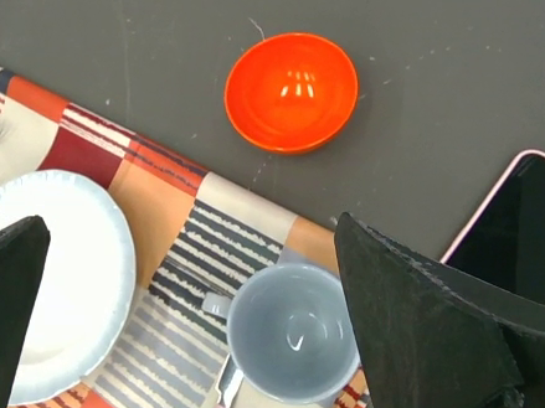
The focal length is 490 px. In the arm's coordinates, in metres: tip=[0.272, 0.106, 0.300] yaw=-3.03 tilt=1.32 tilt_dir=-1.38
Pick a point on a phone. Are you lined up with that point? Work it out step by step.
Phone: at (530, 236)
Where the gripper would land if lowered vertically: (290, 320)
Gap right in the picture ≈ 0.184 m
Gap up in the picture ≈ 0.057 m
Picture right, in the arm's axes = (cos(yaw), sin(yaw)) = (cos(-3.03), sin(-3.03)) = (-0.994, -0.111)
Picture up, in the arm's axes = (-sin(yaw), cos(yaw)) = (0.111, -0.994)
Move = gap right × picture right + gap up × picture up = 0.184 × (-0.994, -0.111) + 0.057 × (0.111, -0.994) = (-0.177, -0.077) m
Target = tip + move = (0.272, 0.106) + (-0.177, -0.077) = (0.095, 0.029) m
Length of the move = √((-0.177)² + (-0.077)²) = 0.193 m
Lined up (within 0.02 m)? 0.193 ≥ 0.02, so no
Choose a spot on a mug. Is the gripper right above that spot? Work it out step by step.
Mug: at (293, 347)
Where the gripper would land if lowered vertically: (290, 320)
Gap right in the picture ≈ 0.001 m
Gap up in the picture ≈ -0.019 m
Picture right, in the arm's axes = (cos(yaw), sin(yaw)) = (cos(-3.03), sin(-3.03)) = (-0.994, -0.111)
Picture up, in the arm's axes = (-sin(yaw), cos(yaw)) = (0.111, -0.994)
Move = gap right × picture right + gap up × picture up = 0.001 × (-0.994, -0.111) + (-0.019) × (0.111, -0.994) = (-0.003, 0.019) m
Target = tip + move = (0.272, 0.106) + (-0.003, 0.019) = (0.269, 0.125) m
Length of the move = √((-0.003)² + 0.019²) = 0.019 m
Lined up (within 0.02 m)? 0.019 < 0.02, so yes
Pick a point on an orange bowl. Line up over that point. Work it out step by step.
Orange bowl: at (291, 97)
Where the gripper would land if lowered vertically: (290, 320)
Gap right in the picture ≈ 0.016 m
Gap up in the picture ≈ 0.192 m
Picture right, in the arm's axes = (cos(yaw), sin(yaw)) = (cos(-3.03), sin(-3.03)) = (-0.994, -0.111)
Picture up, in the arm's axes = (-sin(yaw), cos(yaw)) = (0.111, -0.994)
Move = gap right × picture right + gap up × picture up = 0.016 × (-0.994, -0.111) + 0.192 × (0.111, -0.994) = (0.005, -0.193) m
Target = tip + move = (0.272, 0.106) + (0.005, -0.193) = (0.277, -0.087) m
Length of the move = √(0.005² + (-0.193)²) = 0.193 m
Lined up already (within 0.02 m)? 0.193 ≥ 0.02, so no
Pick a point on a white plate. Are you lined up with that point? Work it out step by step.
White plate: at (86, 292)
Where the gripper would land if lowered vertically: (290, 320)
Gap right in the picture ≈ -0.185 m
Gap up in the picture ≈ 0.033 m
Picture right, in the arm's axes = (cos(yaw), sin(yaw)) = (cos(-3.03), sin(-3.03)) = (-0.994, -0.111)
Picture up, in the arm's axes = (-sin(yaw), cos(yaw)) = (0.111, -0.994)
Move = gap right × picture right + gap up × picture up = -0.185 × (-0.994, -0.111) + 0.033 × (0.111, -0.994) = (0.188, -0.012) m
Target = tip + move = (0.272, 0.106) + (0.188, -0.012) = (0.460, 0.094) m
Length of the move = √(0.188² + (-0.012)²) = 0.188 m
Lined up (within 0.02 m)? 0.188 ≥ 0.02, so no
